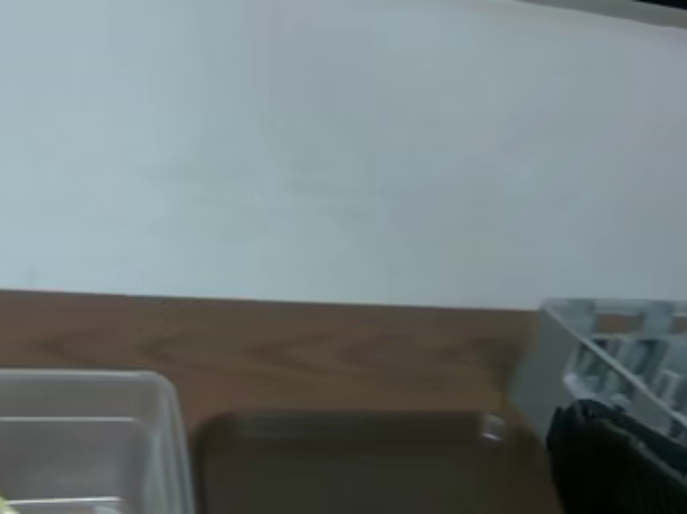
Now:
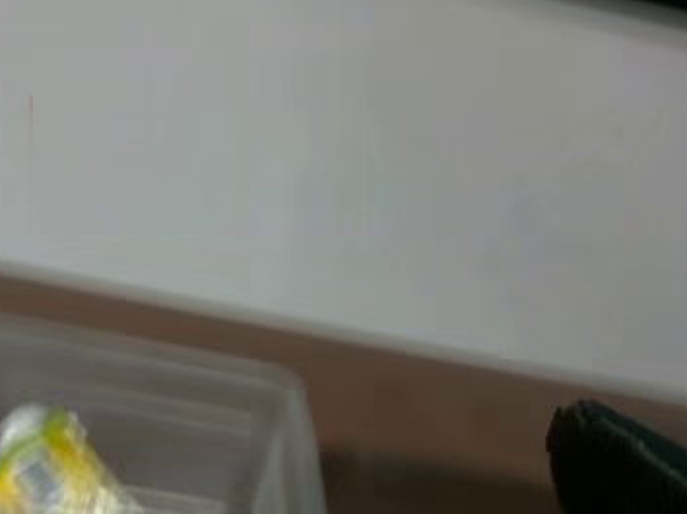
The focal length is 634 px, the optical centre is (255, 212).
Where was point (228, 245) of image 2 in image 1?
[105, 234]
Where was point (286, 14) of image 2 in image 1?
[131, 6]
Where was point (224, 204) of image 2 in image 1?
[96, 196]
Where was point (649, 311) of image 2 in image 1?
[493, 242]
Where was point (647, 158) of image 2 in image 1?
[479, 109]
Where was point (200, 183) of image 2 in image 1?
[70, 178]
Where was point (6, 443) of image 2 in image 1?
out of view
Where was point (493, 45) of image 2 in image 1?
[334, 19]
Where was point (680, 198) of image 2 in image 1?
[510, 142]
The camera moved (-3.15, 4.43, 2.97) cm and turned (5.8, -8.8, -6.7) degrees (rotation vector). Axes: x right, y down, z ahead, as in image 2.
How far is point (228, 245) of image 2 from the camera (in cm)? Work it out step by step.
Match in image 1: (105, 234)
Lens distortion: small
With the camera's turn undone = (105, 234) rotated by (-5.8, 8.8, 6.7) degrees = (199, 286)
Shift in y = 286 - 245 = 41 px
Pixels from centre = 286 - 212 = 74 px
Depth = (focal length * move down - pixels from centre * move ahead) / shift = (634 * 4.43 - 74 * 2.97) / 41 = (2808.62 - 219.78) / 41 = 2588.84 / 41 = 63.1 cm
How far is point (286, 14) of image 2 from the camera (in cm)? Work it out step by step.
Match in image 1: (131, 6)
Lens distortion: small
With the camera's turn undone = (131, 6) rotated by (-5.8, 8.8, 6.7) degrees = (252, 71)
Shift in y = 71 - 14 = 57 px
Pixels from centre = 71 - 212 = -141 px
Depth = (focal length * move down - pixels from centre * move ahead) / shift = (634 * 4.43 - (-141) * 2.97) / 57 = (2808.62 - (-418.77)) / 57 = 3227.39 / 57 = 56.6 cm
